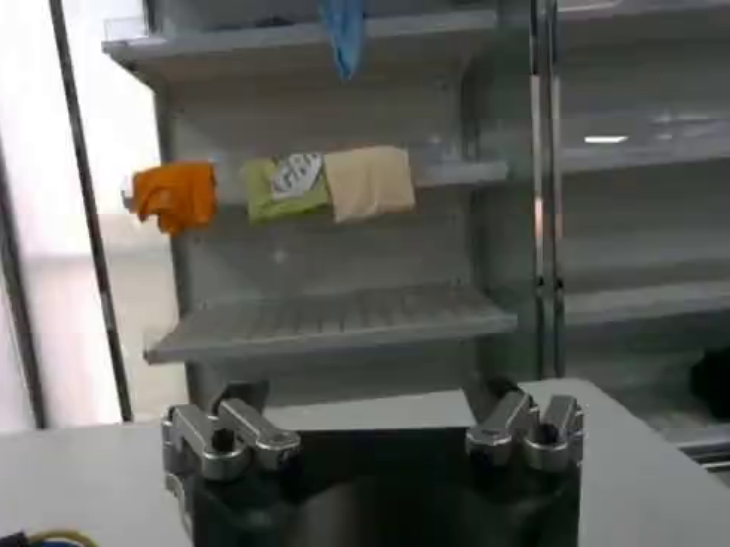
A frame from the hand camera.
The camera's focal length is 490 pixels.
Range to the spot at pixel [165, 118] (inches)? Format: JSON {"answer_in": 58.7}
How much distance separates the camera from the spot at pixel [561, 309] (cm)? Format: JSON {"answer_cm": 108.7}
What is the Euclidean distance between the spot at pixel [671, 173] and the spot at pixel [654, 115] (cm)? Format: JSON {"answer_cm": 18.5}
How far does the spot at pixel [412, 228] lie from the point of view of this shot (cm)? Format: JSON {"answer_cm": 152.6}
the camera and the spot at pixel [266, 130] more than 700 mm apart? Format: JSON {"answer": true}
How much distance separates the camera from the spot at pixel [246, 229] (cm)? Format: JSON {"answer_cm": 151.0}
